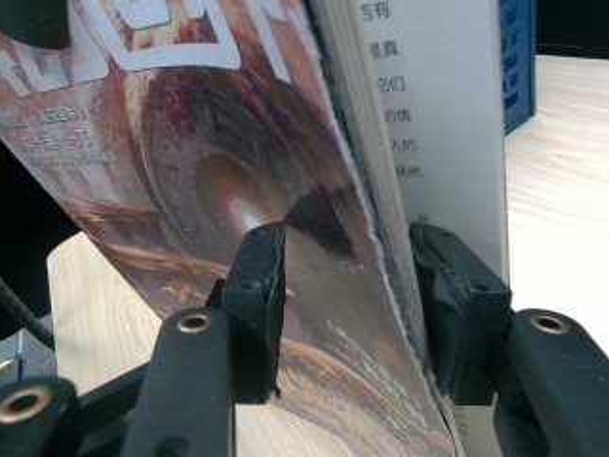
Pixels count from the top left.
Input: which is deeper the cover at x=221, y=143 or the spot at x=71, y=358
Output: the spot at x=71, y=358
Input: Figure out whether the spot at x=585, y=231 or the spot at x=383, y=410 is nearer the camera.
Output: the spot at x=383, y=410
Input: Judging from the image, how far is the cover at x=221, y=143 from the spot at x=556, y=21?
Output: 1930 mm
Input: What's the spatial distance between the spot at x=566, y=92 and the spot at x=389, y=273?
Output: 433 mm
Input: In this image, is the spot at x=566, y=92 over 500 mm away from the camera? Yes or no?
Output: no
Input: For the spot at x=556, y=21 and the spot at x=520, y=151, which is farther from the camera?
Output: the spot at x=556, y=21
